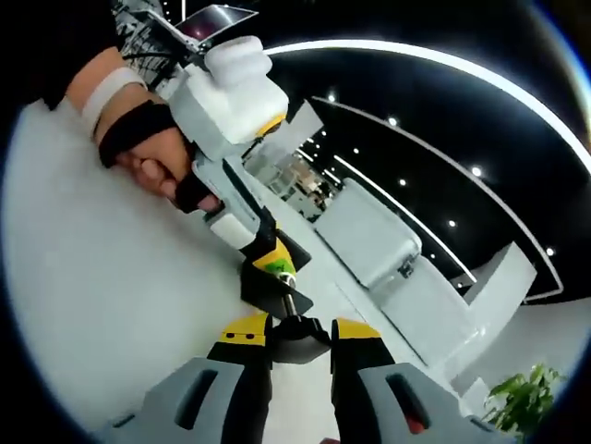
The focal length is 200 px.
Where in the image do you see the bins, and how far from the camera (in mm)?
(369,242), 704 mm

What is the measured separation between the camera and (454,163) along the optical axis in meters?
2.079

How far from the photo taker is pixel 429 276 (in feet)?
1.777

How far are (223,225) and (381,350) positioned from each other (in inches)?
4.58

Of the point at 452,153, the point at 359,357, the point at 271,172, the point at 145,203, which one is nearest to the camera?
the point at 359,357

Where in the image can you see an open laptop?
[208, 18]

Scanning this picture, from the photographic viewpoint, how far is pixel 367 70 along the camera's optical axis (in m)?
2.262

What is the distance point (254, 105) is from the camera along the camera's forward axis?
10.1cm

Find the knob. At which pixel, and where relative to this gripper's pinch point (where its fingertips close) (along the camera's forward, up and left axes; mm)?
(297, 340), offset (-44, -3, 14)

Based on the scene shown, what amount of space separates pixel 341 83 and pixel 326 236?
352.6 centimetres

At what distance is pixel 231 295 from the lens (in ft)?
0.422

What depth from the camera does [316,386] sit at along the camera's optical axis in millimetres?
107

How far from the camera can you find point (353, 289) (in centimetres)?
52.8

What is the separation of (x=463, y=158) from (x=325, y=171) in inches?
139.28

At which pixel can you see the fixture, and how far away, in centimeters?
[290,303], 12.6 centimeters

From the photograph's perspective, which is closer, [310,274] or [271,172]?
[310,274]

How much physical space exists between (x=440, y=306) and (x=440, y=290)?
0.180 feet

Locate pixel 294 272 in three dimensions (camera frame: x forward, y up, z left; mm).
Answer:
(170, -44, 9)

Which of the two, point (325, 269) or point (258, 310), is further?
point (325, 269)

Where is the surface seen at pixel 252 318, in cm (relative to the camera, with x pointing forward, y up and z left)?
(9.5, -5.3, 2.8)

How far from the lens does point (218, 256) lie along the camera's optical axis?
0.153m
